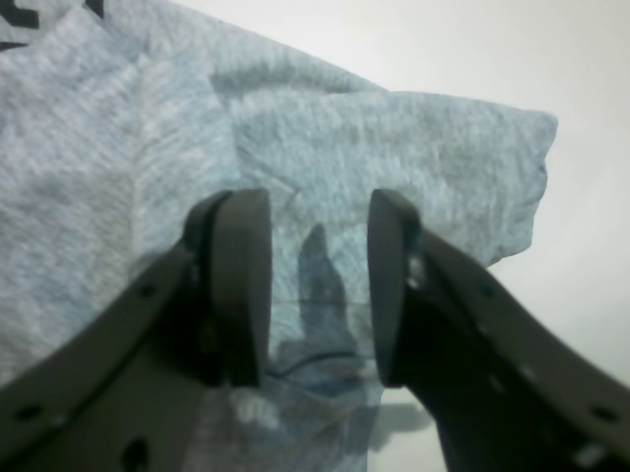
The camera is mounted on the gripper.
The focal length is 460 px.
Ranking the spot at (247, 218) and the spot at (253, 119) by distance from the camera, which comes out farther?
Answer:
The spot at (253, 119)
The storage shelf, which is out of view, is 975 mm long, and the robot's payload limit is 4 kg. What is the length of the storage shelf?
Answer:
975 mm
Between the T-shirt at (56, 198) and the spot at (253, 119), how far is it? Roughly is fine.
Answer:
69 millimetres
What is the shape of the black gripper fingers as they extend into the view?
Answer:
They are tapered, narrowing from wide bases towards their tips.
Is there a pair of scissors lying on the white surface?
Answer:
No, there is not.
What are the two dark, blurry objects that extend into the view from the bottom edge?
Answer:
They are the fingers of the gripper.
